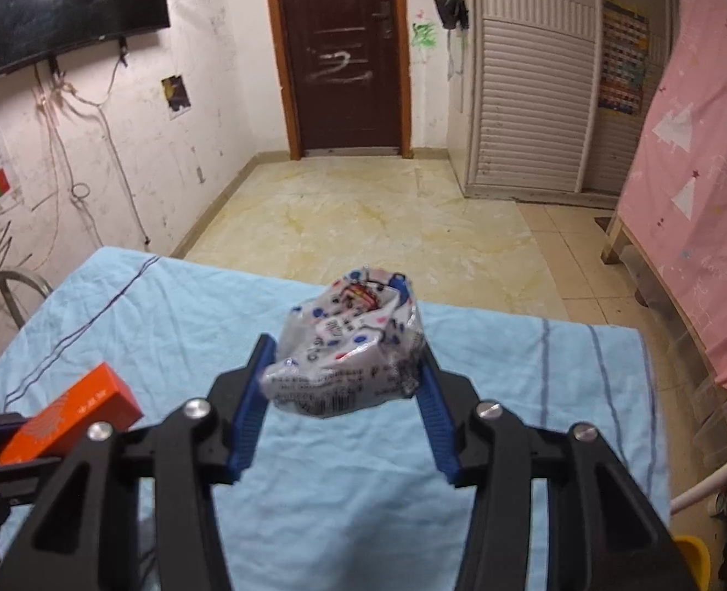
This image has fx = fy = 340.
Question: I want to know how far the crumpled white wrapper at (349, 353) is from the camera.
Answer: 0.3 feet

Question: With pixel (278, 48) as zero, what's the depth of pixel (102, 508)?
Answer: -5.7 feet

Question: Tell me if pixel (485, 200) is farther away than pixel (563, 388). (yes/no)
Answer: yes

